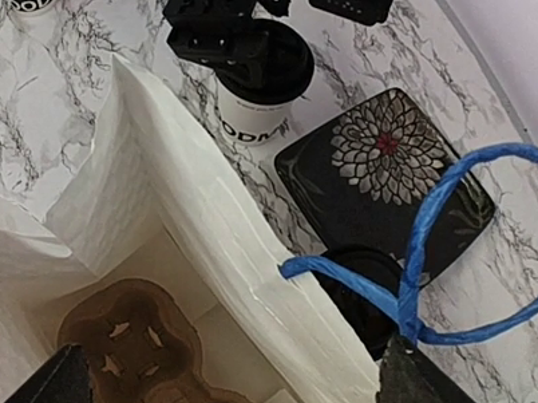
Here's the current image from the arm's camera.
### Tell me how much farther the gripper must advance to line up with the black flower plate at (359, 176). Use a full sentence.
Measured along the approach axis, the fingertips are short of the black flower plate at (359, 176) by 341 mm.

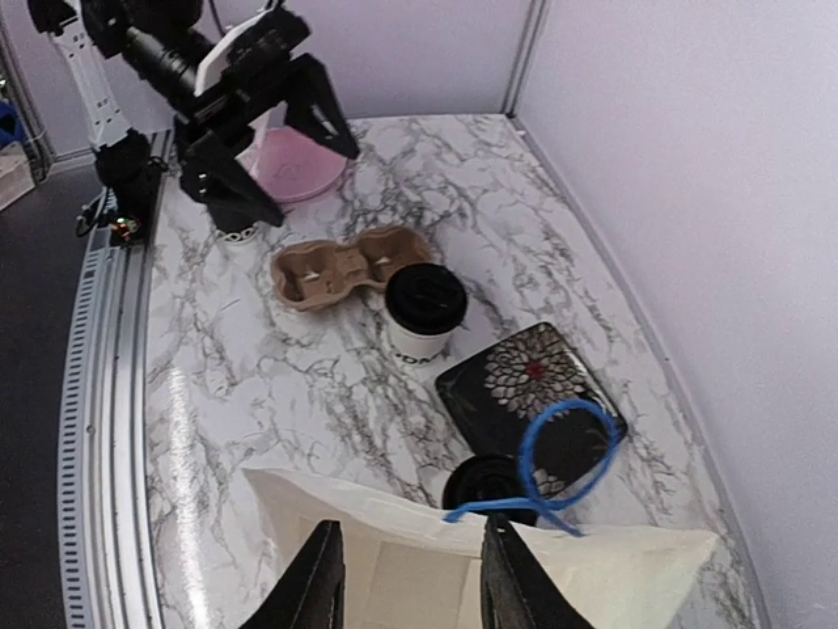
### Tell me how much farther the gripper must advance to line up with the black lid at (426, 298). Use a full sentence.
Measured along the approach axis, the fingertips are short of the black lid at (426, 298) by 364 mm.

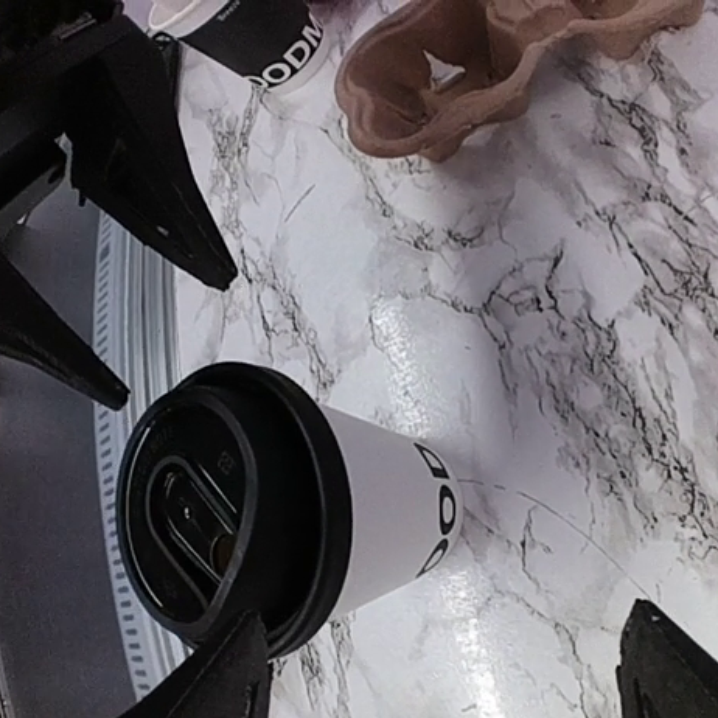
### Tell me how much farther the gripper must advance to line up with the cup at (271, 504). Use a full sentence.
Measured along the approach axis, the fingertips are short of the cup at (271, 504) by 33 mm.

